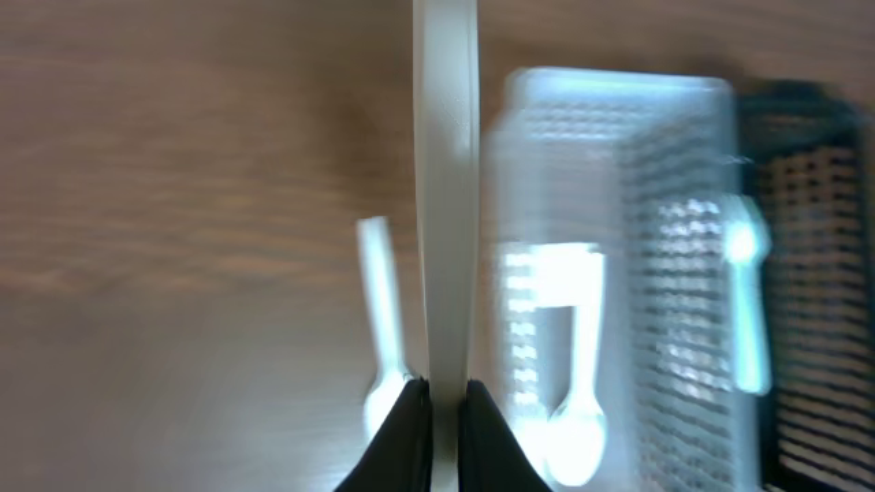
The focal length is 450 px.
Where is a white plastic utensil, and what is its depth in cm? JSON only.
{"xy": [745, 239], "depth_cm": 34.4}
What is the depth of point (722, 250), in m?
0.256
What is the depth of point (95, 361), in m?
0.259
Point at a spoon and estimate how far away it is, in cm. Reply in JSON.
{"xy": [579, 422], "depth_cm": 32.4}
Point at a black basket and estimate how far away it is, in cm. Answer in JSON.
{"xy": [800, 134], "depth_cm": 31.0}
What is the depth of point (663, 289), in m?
0.298
